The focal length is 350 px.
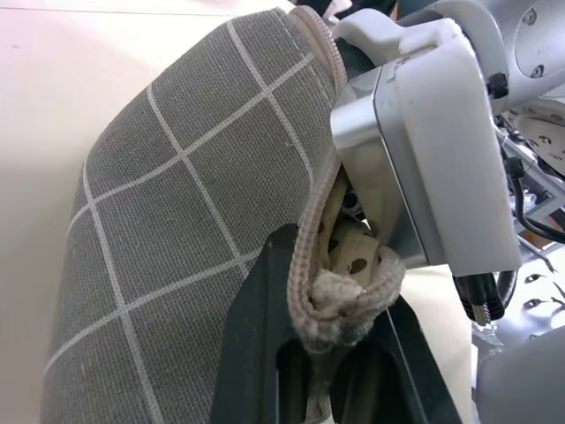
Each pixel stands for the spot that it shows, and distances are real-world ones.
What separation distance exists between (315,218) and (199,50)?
0.263 ft

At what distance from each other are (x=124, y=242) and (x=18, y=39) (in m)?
0.174

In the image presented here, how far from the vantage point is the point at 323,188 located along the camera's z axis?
0.234 feet

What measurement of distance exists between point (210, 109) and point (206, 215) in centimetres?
3.3

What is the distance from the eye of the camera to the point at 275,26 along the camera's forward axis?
0.338ft

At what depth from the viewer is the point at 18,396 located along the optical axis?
0.294 ft

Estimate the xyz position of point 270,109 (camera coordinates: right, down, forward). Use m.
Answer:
(-0.003, -0.030, 0.102)

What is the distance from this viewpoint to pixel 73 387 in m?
0.090

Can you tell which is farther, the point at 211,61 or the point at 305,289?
the point at 211,61

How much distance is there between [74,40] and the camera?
22.3 centimetres

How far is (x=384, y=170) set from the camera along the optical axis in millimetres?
68

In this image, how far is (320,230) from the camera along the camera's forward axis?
71 millimetres

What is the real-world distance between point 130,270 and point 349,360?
0.071 meters

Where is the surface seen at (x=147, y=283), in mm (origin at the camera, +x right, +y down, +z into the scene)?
(-38, 20, 100)

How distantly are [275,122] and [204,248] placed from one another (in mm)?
42

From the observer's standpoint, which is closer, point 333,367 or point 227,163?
point 333,367

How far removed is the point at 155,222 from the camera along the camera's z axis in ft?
0.358

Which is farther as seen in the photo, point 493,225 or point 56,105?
point 56,105

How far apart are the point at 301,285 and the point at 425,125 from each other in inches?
1.45

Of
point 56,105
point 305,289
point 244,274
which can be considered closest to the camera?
point 305,289

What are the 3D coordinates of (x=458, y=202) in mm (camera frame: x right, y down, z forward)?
(34, -2, 66)

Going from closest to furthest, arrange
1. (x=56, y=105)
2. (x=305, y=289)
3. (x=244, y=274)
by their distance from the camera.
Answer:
(x=305, y=289), (x=244, y=274), (x=56, y=105)

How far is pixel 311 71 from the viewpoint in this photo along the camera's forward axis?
9.9 cm
